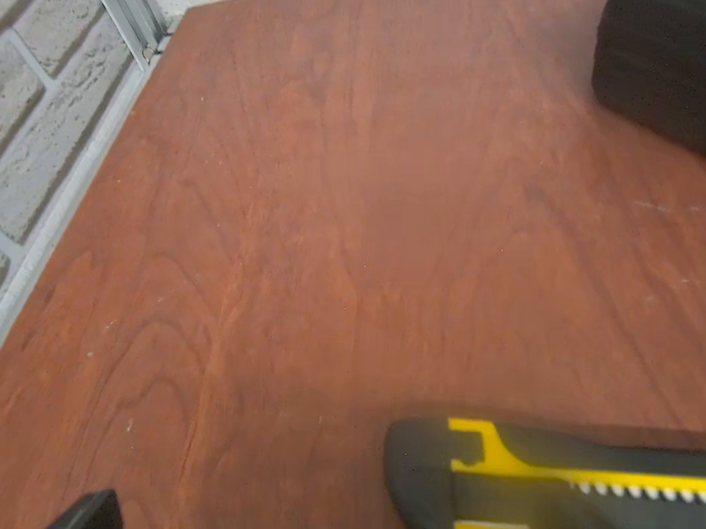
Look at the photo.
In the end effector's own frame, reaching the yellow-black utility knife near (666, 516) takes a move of 4 in right, 1 in down and 1 in forward.
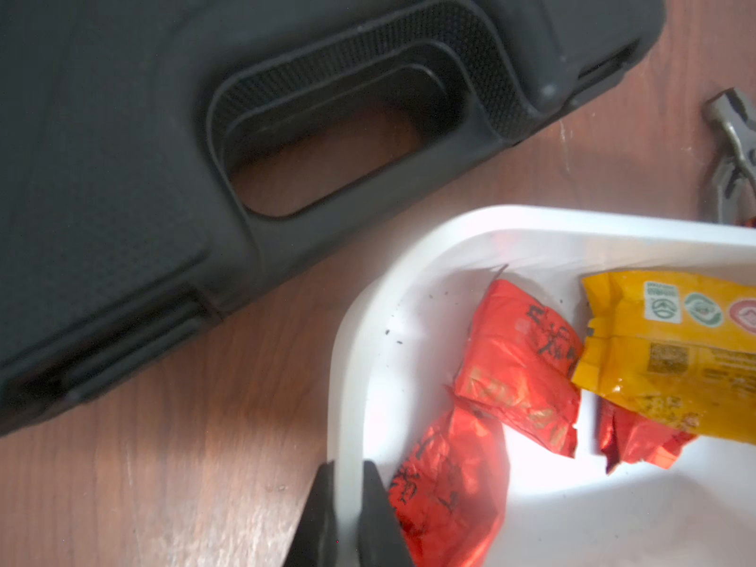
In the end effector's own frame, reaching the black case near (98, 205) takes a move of 2 in left, 3 in up and 0 in back.
